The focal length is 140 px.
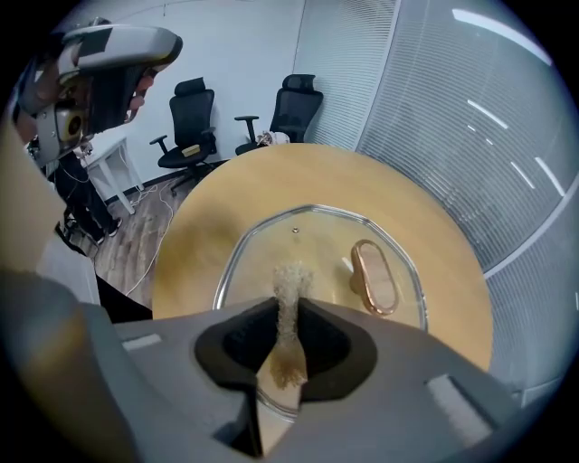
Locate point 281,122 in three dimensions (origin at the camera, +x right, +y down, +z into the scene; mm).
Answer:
(-98, -1090, 1156)

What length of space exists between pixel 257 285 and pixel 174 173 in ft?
7.147

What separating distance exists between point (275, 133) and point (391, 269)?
4.632 ft

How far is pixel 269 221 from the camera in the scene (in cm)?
21.9

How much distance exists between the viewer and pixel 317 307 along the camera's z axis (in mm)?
83

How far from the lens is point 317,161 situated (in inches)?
16.76

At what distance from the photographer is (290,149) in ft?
1.519

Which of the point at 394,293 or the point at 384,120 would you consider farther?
the point at 384,120

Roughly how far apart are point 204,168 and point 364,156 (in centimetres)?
177.6

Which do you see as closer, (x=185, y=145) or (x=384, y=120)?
(x=384, y=120)

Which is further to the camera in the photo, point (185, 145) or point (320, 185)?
point (185, 145)

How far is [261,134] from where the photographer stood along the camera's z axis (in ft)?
3.873

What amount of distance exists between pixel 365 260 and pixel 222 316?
4.83 inches

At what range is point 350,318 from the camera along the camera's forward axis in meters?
0.065

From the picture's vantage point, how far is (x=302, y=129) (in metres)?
0.872

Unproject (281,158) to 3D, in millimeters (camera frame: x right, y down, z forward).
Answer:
(-31, -227, 398)

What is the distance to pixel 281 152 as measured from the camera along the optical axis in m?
0.432

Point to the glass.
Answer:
(308, 240)
